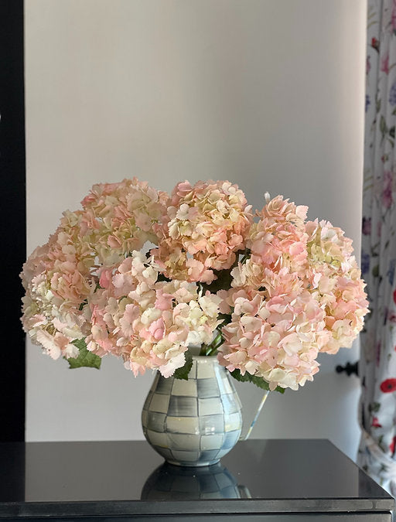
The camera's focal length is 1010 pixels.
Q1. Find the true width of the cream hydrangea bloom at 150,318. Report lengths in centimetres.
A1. approximately 18.8 centimetres

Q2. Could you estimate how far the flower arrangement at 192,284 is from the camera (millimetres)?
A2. approximately 1625 millimetres

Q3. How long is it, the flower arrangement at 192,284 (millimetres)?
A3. approximately 524 millimetres

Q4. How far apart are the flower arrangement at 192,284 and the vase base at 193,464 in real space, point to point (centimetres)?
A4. approximately 31.5 centimetres

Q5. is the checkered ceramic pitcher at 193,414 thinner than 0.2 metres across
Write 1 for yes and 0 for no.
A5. 1

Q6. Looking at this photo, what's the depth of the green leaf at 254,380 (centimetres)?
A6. approximately 163.2 centimetres

